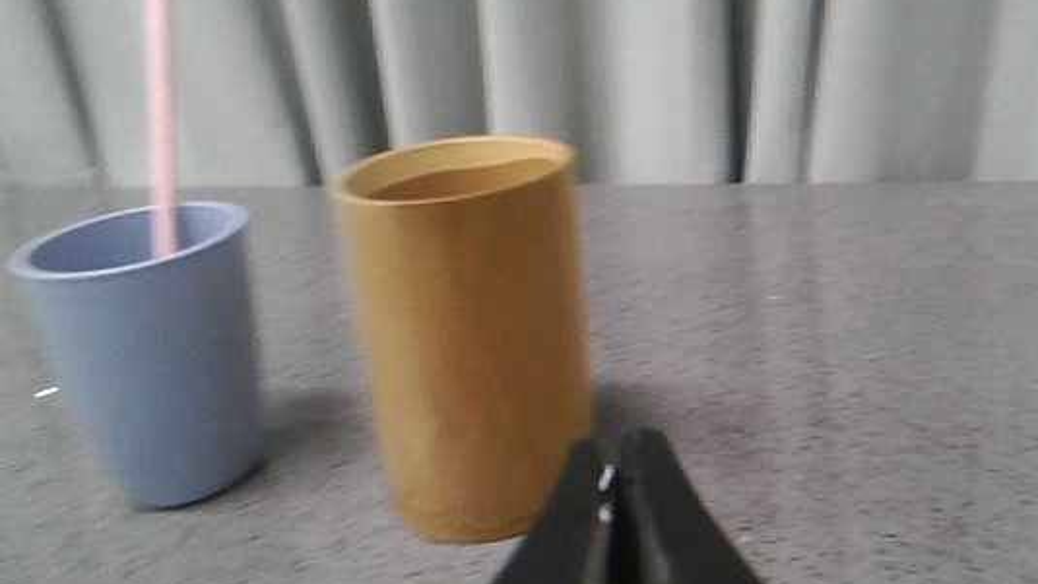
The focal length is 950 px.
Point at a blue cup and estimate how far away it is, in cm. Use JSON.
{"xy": [148, 336], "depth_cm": 34.0}
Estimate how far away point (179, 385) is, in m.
0.35
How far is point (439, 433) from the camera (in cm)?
32.2
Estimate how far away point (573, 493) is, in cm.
9.6
